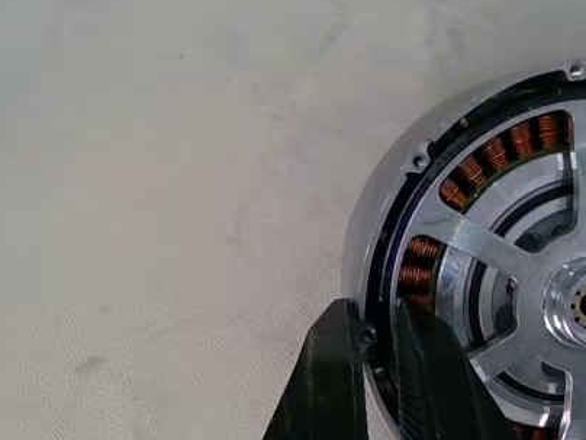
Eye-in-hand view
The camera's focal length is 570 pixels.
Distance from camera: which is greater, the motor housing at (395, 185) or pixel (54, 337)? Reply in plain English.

I think pixel (54, 337).

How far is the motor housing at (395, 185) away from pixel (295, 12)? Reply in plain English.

About 0.073 m apart.

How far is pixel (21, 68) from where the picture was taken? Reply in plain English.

0.145 m.

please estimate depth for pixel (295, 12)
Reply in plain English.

Roughly 0.149 m.

